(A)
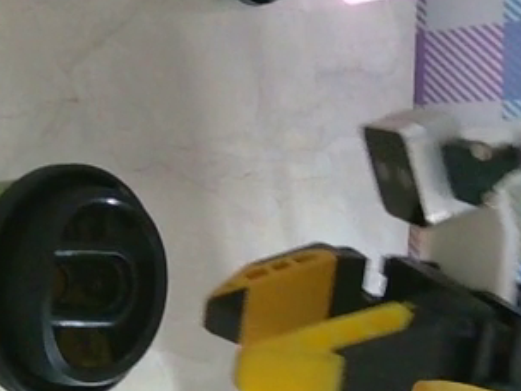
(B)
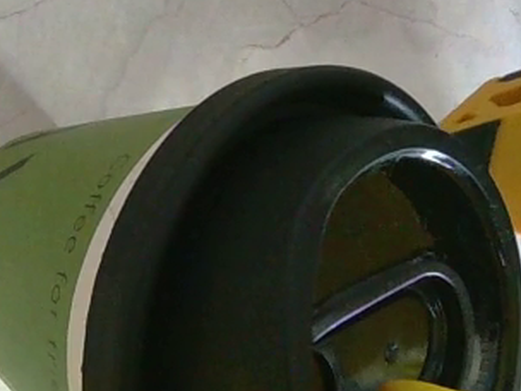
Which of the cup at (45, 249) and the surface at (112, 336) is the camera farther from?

cup at (45, 249)

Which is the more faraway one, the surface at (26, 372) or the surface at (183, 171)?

surface at (26, 372)

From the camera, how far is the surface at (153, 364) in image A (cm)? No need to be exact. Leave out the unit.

45

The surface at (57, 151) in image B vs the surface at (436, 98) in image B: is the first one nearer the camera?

Yes.

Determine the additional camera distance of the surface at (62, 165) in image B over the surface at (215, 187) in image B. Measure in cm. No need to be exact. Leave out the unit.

3

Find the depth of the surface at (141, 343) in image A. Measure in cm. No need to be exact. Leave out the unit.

26

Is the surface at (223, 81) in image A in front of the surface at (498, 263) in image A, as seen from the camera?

No.

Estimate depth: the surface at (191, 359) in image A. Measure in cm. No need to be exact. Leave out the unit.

48

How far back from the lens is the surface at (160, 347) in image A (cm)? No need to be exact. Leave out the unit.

45

